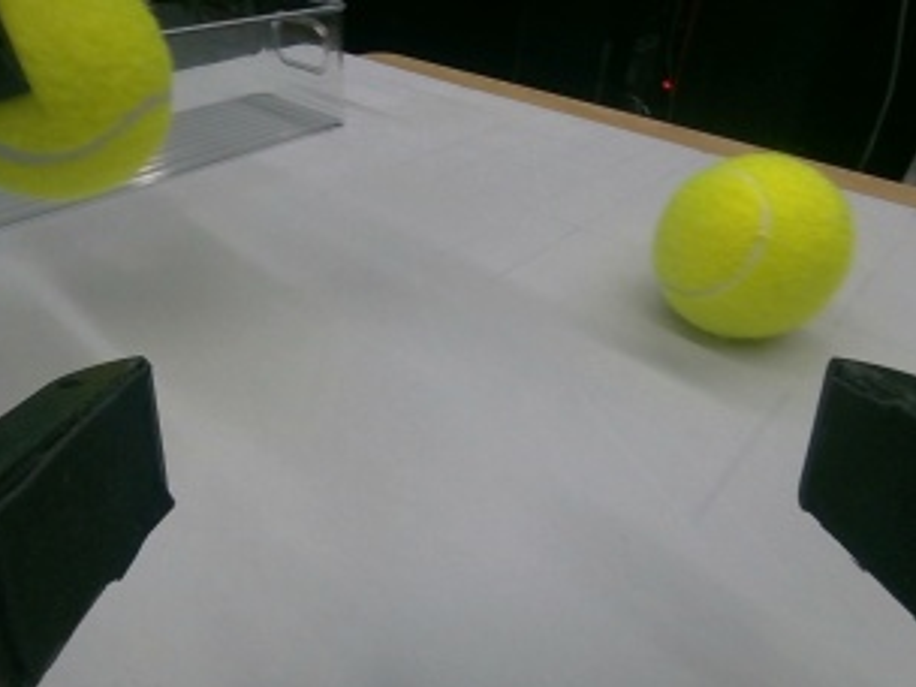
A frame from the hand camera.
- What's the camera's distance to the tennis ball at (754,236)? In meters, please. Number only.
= 0.209
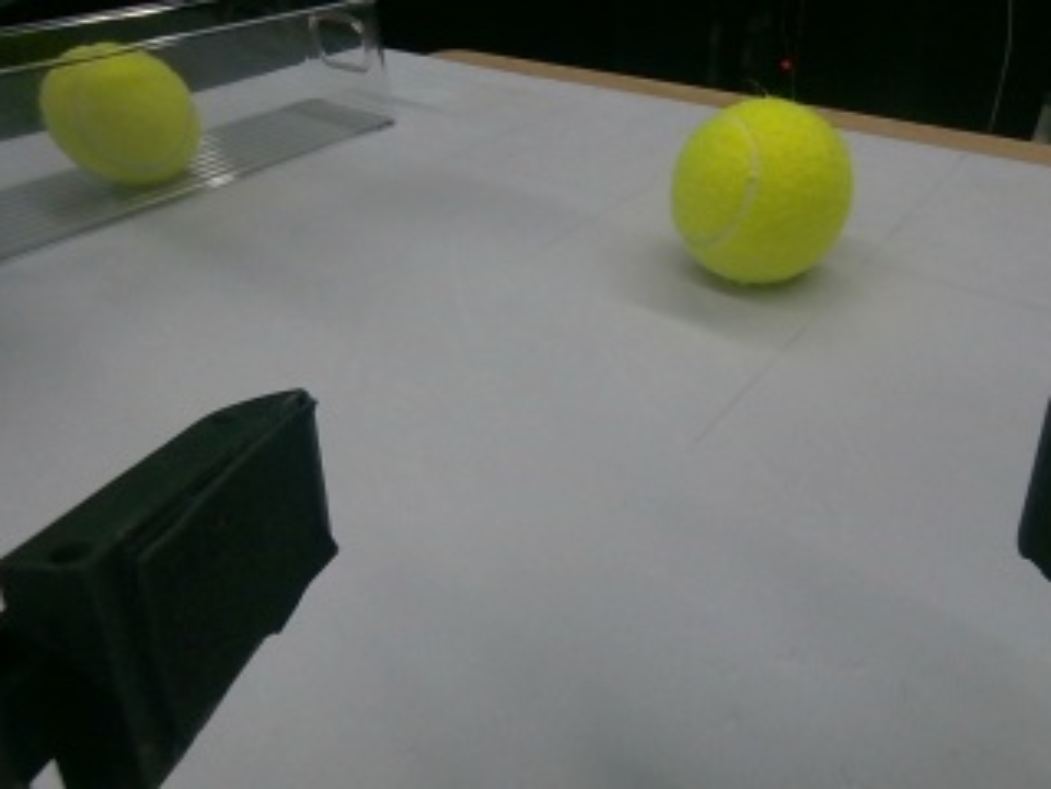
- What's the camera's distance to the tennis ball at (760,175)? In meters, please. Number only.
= 0.235
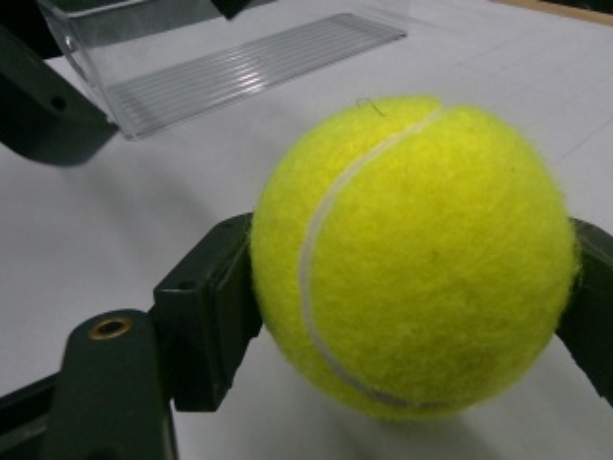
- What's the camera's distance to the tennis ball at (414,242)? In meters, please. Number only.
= 0.052
